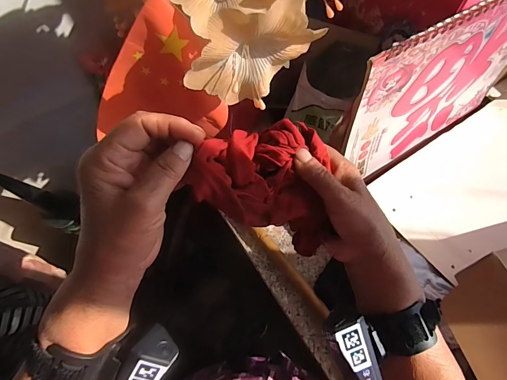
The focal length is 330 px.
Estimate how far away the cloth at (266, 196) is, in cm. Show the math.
Edge pixels: (188, 169), (330, 169)
Actual span ≈ 12.3 cm
Span in the image = 330 - 188 = 142 px
Depth = focal length · actual span / span in the image = 330 · 12.3 / 142 = 28.6 cm
